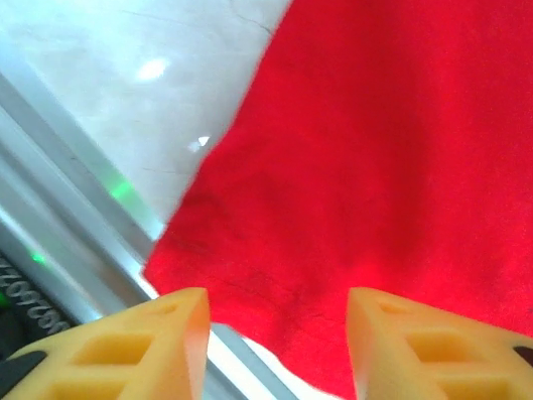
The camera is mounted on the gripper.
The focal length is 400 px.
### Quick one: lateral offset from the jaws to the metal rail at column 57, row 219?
left: 7.5 centimeters

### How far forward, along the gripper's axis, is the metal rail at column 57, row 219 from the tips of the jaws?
4.5 centimeters

